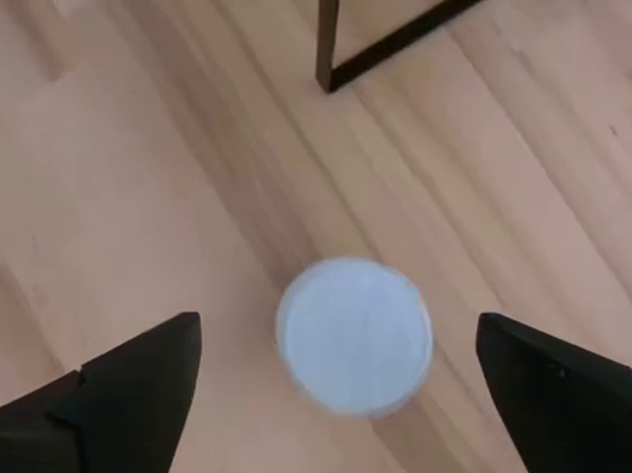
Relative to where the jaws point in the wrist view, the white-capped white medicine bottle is 0.011 metres down.
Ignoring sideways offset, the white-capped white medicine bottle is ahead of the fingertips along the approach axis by 0.016 metres.
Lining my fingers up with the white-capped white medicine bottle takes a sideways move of 0.004 metres to the right.
